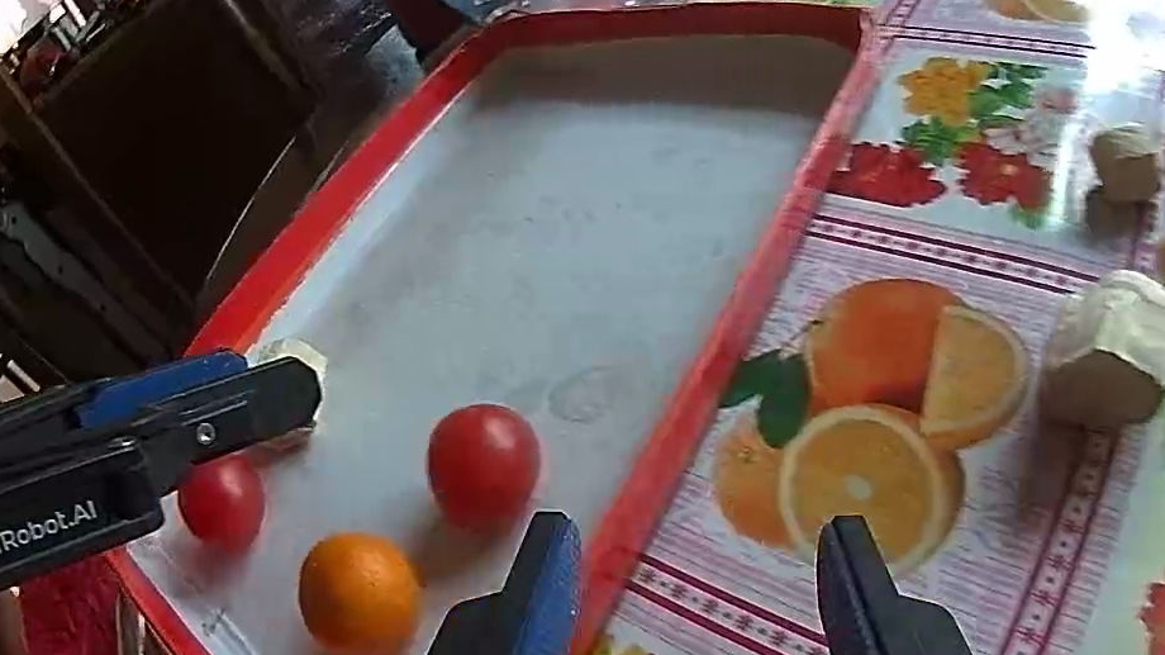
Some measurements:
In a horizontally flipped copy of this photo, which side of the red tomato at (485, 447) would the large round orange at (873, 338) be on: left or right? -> left
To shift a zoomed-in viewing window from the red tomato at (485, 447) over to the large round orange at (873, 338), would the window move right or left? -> right
